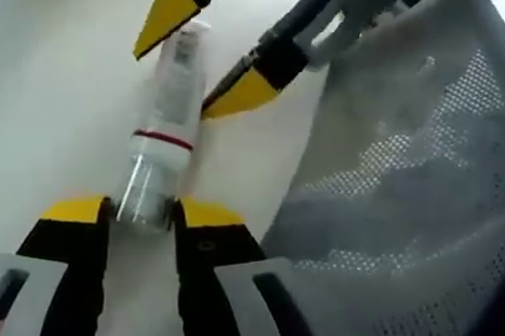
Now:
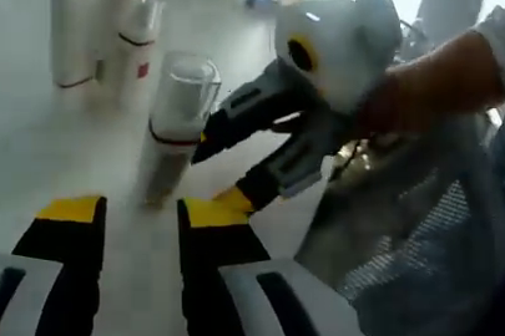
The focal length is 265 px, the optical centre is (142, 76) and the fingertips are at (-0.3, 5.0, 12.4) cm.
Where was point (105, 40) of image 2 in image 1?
out of view
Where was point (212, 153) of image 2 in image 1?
[200, 9]
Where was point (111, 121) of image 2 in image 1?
out of view
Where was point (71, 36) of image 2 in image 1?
out of view
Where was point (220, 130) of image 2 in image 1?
out of view
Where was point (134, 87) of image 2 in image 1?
out of view
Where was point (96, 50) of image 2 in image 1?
out of view
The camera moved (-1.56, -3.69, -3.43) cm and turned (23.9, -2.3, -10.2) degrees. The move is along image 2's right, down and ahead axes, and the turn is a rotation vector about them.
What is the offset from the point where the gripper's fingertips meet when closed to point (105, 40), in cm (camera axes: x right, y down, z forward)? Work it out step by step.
In image 1: out of view, so can't triangulate
Depth ≈ 25.1 cm
Right of the camera = (x − centre x) × depth / focal length = (105 − 142) × 25.1 / 265 = -3.5 cm
Down from the camera = (y − centre y) × depth / focal length = (40 − 76) × 25.1 / 265 = -3.4 cm
From the fingertips = (right, down, depth) − fingertips = (-3.5, -3.4, 25.1) − (-0.3, 5.0, 12.4) = (-3.2, -8.4, 12.7) cm
Is that point where the fingertips would close? no
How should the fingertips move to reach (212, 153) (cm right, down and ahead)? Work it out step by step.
In image 1: (200, 9)
Lens distortion: too large to triangulate
Depth ≈ 19.6 cm
Right of the camera ≈ 5.5 cm
Down from the camera ≈ 6.1 cm
From the fingertips = (right, down, depth) − fingertips = (5.5, 6.1, 19.6) − (-0.3, 5.0, 12.4) = (5.8, 1.1, 7.2) cm
Is that point where the fingertips would close? no
